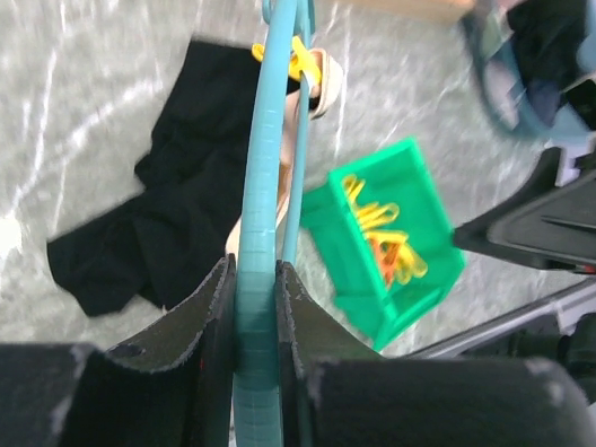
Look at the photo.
Question: In this picture, how far from the camera is the surface at (349, 352)?
Answer: 77 millimeters

Question: The surface at (233, 31) is how far from the camera?
Answer: 454 millimeters

Question: Find the depth of the surface at (261, 195).
Answer: 132 millimeters

